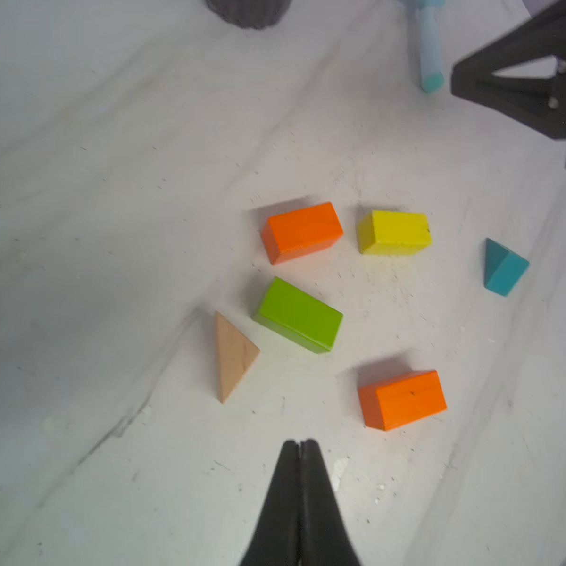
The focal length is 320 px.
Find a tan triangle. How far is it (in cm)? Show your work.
Location: (236, 350)
Opposite edges: (217, 357), (257, 355)
Size in the image = sqrt((257 - 217)^2 + (357 - 355)^2) = 40 px
True size ≈ 2.6 cm
Distance = focal length * true size / size in the image = 320 * 2.6 / 40 = 20.8 cm
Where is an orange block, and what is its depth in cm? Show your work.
Location: (299, 232)
Opposite edges: (295, 211), (308, 253)
Size in the image = sqrt((308 - 295)^2 + (253 - 211)^2) = 44 px
True size ≈ 3.4 cm
Distance = focal length * true size / size in the image = 320 * 3.4 / 44 = 24.7 cm
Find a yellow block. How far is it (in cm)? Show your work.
Location: (390, 232)
Opposite edges: (357, 233), (429, 233)
Size in the image = 429 - 357 = 72 px
True size ≈ 6.7 cm
Distance = focal length * true size / size in the image = 320 * 6.7 / 72 = 29.8 cm
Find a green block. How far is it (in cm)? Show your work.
Location: (293, 313)
Opposite edges: (264, 298), (335, 336)
Size in the image = sqrt((335 - 264)^2 + (336 - 298)^2) = 81 px
True size ≈ 6.0 cm
Distance = focal length * true size / size in the image = 320 * 6.0 / 81 = 23.7 cm
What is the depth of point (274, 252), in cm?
25.4
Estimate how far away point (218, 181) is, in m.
0.274
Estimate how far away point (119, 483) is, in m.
0.200
